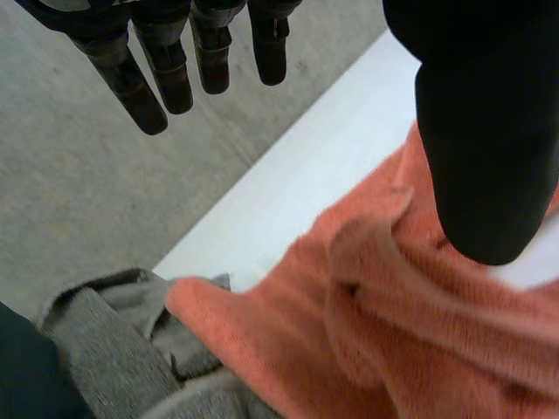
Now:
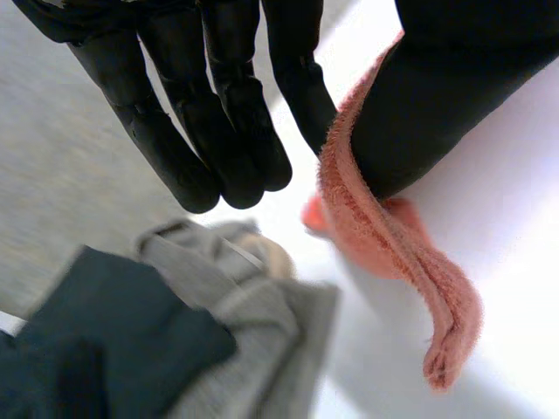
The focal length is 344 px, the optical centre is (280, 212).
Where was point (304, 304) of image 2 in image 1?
out of view
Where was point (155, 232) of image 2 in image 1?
[90, 285]
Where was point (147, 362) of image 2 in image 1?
out of view
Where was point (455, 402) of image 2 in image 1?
out of view
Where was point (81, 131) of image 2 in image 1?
[42, 151]
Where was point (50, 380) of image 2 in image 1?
out of view
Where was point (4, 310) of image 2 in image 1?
out of view
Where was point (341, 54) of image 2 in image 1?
[351, 97]
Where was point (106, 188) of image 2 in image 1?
[62, 220]
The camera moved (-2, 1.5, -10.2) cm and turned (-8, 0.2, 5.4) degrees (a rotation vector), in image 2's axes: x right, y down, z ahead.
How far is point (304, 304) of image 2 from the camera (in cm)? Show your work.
In image 1: out of view, so can't triangulate
Estimated depth ≈ 33.8 cm
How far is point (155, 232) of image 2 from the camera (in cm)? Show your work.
In image 1: (90, 285)
Lens distortion: small
Without the rotation = (90, 285) rotated by (8, -0.2, -5.4) degrees = (98, 253)
Disparity in x = 98 − 155 = -57 px
Pixels from centre = 98 − 280 = -182 px
Depth = (focal length × move right − pixels from centre × move ahead) ÷ disparity = (344 × (-2) − (-182) × (-10.2)) ÷ (-57) = (-688 − 1856.4) ÷ (-57) = -2544.4 ÷ (-57) = 44.6 cm
